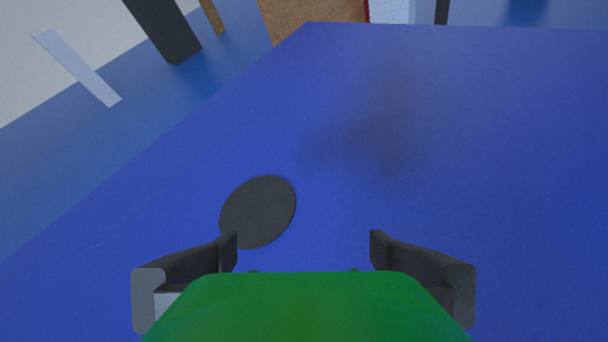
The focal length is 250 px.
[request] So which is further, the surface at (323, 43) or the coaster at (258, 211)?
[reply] The surface at (323, 43).
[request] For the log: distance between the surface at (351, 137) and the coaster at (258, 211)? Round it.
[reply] 6 inches.
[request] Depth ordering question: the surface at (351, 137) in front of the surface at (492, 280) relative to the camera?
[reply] Nope.
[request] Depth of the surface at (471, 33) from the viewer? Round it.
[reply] 15 inches.
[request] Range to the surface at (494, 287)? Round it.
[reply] 7 inches.
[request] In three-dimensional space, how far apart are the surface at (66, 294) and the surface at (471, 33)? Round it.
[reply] 25 inches.
